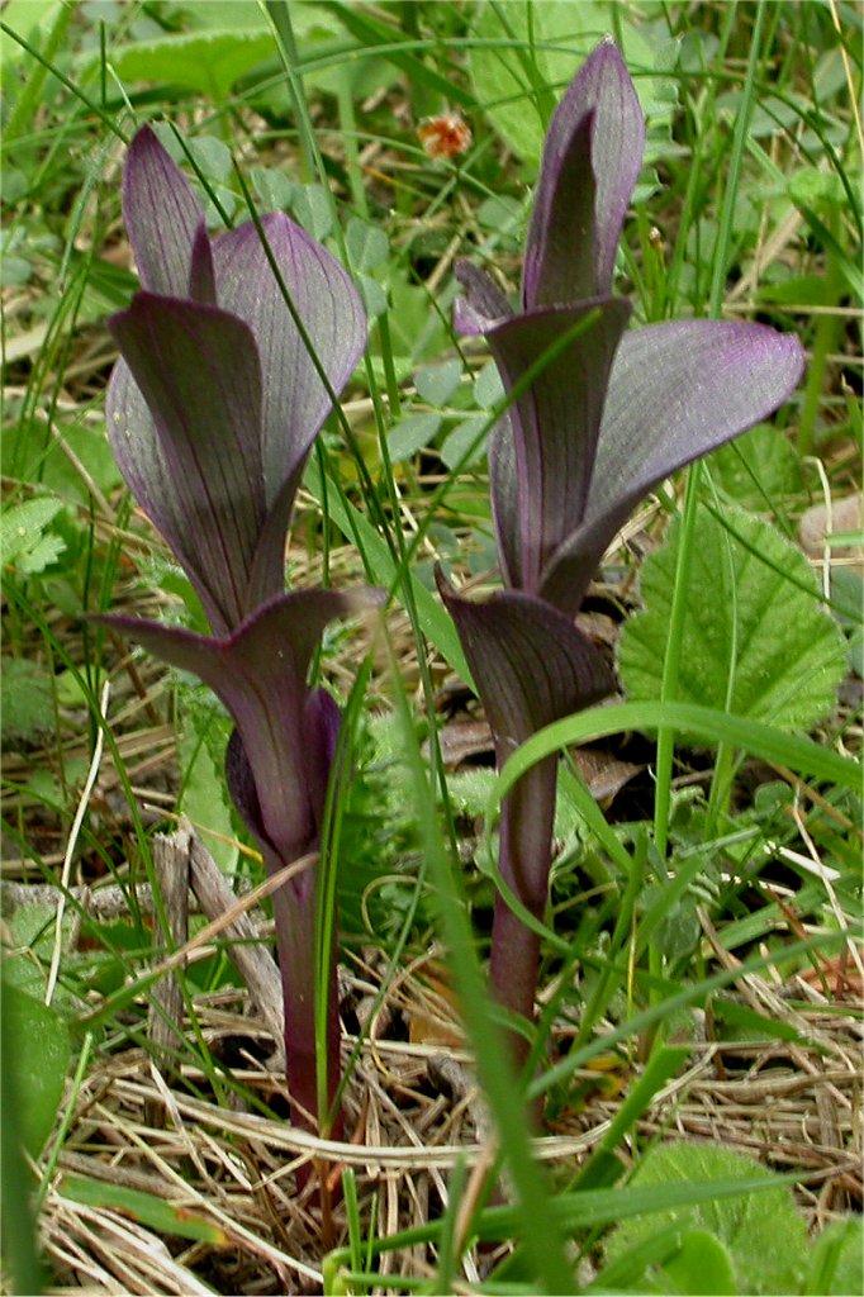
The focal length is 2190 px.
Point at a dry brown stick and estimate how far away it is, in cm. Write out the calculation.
Position in the image: (170, 937)
Edge pixels: (157, 1122), (175, 834)
Apparent span = √((175 − 157)² + (1122 − 834)²) = 289 px
Physical span ≈ 5.6 cm
Distance from the camera = focal length × physical span ÷ apparent span = 2190 × 5.6 ÷ 289 = 42.4 cm
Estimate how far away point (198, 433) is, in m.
0.346
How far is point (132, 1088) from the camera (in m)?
0.414
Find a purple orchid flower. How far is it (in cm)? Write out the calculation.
Position in the image: (579, 461)
Edge pixels: (517, 1051), (609, 41)
Apparent span = √((609 − 517)² + (1051 − 41)²) = 1014 px
Physical span ≈ 16.3 cm
Distance from the camera = focal length × physical span ÷ apparent span = 2190 × 16.3 ÷ 1014 = 35.2 cm
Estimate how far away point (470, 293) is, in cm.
35.1
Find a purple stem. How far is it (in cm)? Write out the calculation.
Position in the image: (528, 888)
Edge pixels: (516, 1065), (533, 766)
Apparent span = √((533 − 516)² + (1065 − 766)²) = 299 px
Physical span ≈ 5.2 cm
Distance from the camera = focal length × physical span ÷ apparent span = 2190 × 5.2 ÷ 299 = 38.1 cm
